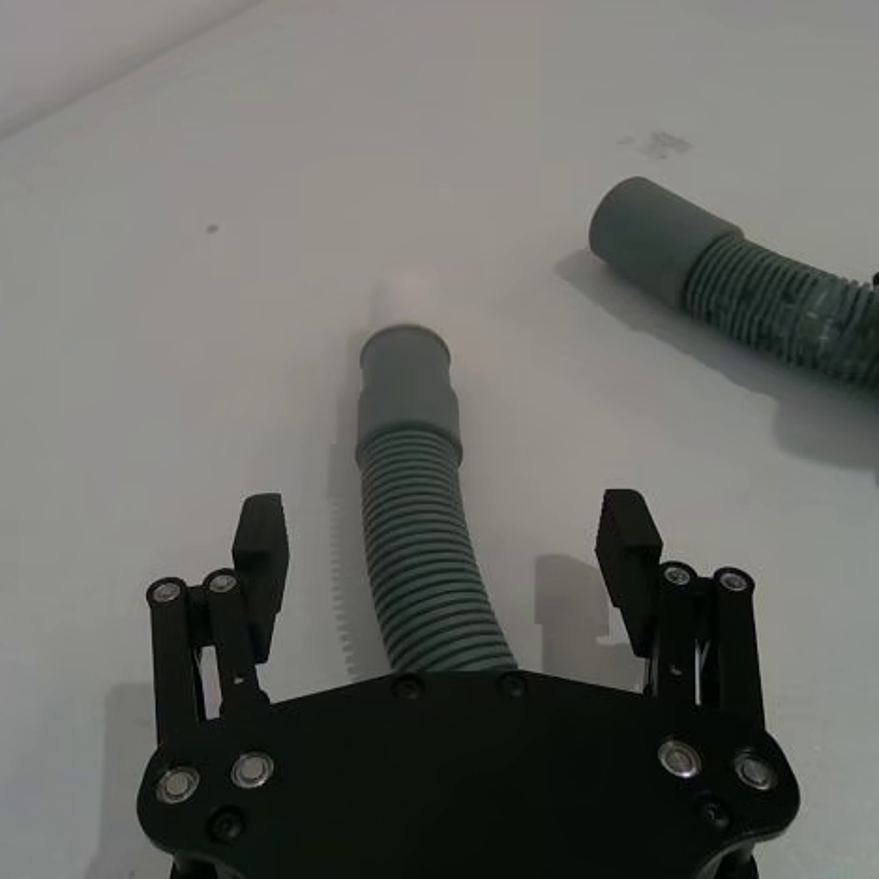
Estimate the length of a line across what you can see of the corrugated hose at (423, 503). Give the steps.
Actual size: about 2.0 cm
Endpoints: (363, 516), (462, 495)
Size in pixels = sqrt((462 - 363)^2 + (516 - 495)^2) = 101 px
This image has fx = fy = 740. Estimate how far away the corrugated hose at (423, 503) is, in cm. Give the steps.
Distance from the camera = focal length * actual size / size in pixels = 740 * 2.0 / 101 = 14.7 cm
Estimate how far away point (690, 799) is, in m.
0.090
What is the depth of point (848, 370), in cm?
17.8
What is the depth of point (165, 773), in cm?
8.9
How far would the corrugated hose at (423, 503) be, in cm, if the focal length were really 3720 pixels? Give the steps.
Distance from the camera = focal length * actual size / size in pixels = 3720 * 2.0 / 101 = 73.7 cm
